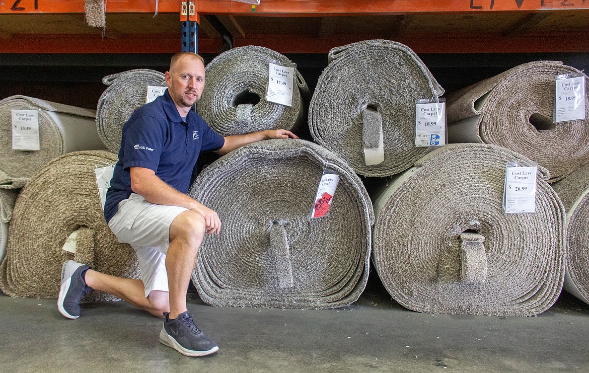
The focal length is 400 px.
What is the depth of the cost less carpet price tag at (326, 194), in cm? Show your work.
Endpoints: (332, 173), (317, 217)
Real size ~ 15.5 cm
Size in pixels = sqrt((332 - 317)**2 + (217 - 173)**2) = 46 px
Distance = focal length * real size / size in pixels = 400 * 15.5 / 46 = 134.8 cm
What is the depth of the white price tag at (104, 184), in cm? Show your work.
Endpoints: (103, 166), (103, 209)
Real size ~ 14.8 cm
Size in pixels = 209 - 166 = 43 px
Distance = focal length * real size / size in pixels = 400 * 14.8 / 43 = 137.7 cm
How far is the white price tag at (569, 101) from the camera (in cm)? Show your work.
Endpoints: (568, 74), (568, 121)
Real size ~ 16.1 cm
Size in pixels = 121 - 74 = 47 px
Distance = focal length * real size / size in pixels = 400 * 16.1 / 47 = 137.0 cm
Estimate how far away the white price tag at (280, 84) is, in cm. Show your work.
Endpoints: (282, 66), (278, 103)
Real size ~ 13.4 cm
Size in pixels = sqrt((282 - 278)**2 + (103 - 66)**2) = 37 px
Distance = focal length * real size / size in pixels = 400 * 13.4 / 37 = 144.9 cm
